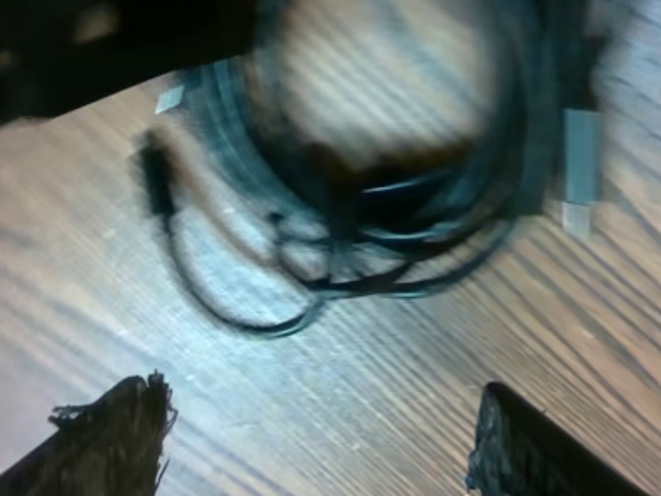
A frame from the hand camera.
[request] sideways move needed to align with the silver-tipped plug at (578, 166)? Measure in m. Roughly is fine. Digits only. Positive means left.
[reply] -0.07
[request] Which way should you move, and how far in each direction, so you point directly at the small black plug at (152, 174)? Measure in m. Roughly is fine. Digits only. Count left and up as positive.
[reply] 0.06, 0.00
